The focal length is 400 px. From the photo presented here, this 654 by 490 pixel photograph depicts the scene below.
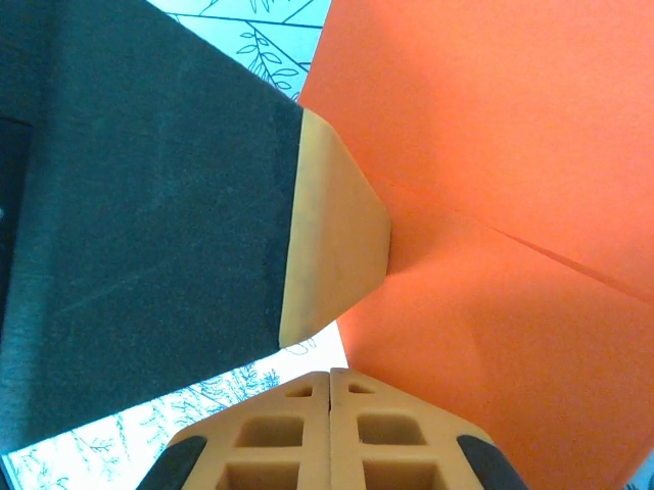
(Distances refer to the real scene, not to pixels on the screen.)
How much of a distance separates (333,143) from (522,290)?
45mm

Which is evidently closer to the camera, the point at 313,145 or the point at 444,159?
the point at 313,145

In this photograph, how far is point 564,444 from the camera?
71mm

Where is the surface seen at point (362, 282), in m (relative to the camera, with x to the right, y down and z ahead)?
(0.007, 0.007, 0.078)

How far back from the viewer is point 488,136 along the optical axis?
0.079 metres

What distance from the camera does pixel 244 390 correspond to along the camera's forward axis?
12.3 cm

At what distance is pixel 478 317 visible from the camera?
0.264 ft

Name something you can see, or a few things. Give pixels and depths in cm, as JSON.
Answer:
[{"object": "paper", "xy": [491, 205], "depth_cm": 7.9}]

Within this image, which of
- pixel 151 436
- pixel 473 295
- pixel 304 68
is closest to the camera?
pixel 473 295

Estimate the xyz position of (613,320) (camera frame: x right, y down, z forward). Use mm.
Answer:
(48, 13, 67)

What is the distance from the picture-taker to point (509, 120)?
7.6 cm

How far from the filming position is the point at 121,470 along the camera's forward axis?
17.2cm

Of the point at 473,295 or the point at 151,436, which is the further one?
the point at 151,436

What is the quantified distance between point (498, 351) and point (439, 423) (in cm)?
2.0

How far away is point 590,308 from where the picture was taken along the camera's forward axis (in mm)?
69

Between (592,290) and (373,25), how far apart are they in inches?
2.88

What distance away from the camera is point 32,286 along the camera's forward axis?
1.69 inches

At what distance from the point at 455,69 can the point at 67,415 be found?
3.42 inches
